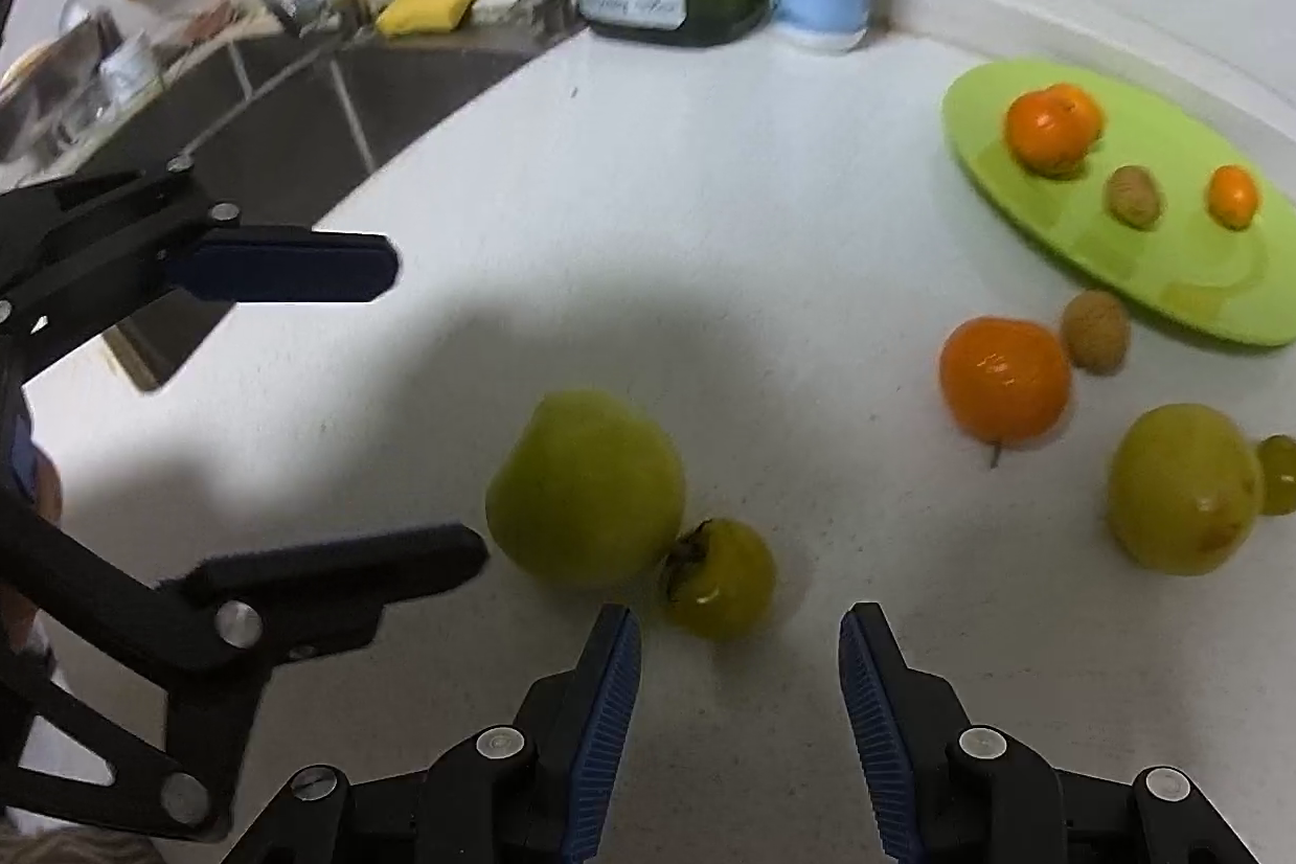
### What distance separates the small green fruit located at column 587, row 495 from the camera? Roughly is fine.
14cm

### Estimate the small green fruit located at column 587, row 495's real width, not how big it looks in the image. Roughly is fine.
4cm

